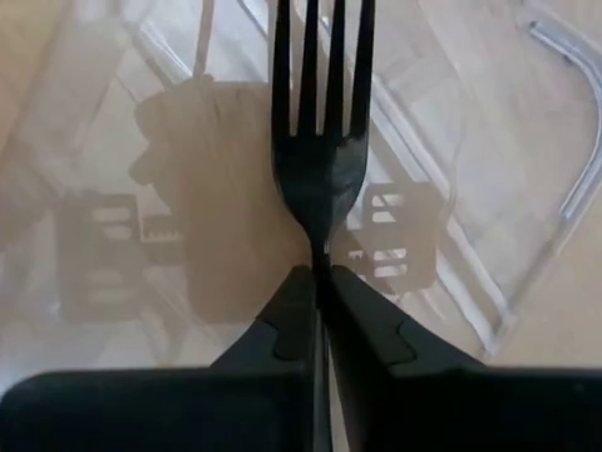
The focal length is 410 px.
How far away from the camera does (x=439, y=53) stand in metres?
0.107

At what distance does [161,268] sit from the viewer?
10.7 cm

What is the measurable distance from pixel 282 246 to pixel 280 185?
2.0 centimetres

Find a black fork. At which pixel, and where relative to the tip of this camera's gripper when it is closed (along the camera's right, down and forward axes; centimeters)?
(320, 142), offset (-0.1, -3.9, -1.3)

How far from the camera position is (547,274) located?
0.411 feet

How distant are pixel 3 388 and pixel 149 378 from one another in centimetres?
10.6

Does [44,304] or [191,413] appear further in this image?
[44,304]

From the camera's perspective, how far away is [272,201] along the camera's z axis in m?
0.108

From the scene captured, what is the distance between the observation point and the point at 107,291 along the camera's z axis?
0.106m

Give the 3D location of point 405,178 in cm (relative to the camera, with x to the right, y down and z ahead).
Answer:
(2.9, -1.3, 11.3)

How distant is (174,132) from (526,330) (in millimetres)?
119

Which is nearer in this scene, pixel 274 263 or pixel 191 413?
pixel 191 413

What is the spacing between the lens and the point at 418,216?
11.5 cm

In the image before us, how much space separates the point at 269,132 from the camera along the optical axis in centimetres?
10.5

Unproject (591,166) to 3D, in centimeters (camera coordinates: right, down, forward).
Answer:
(8.4, -1.7, 12.0)

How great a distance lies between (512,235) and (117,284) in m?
0.113

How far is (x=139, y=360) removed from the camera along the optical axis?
0.366 feet
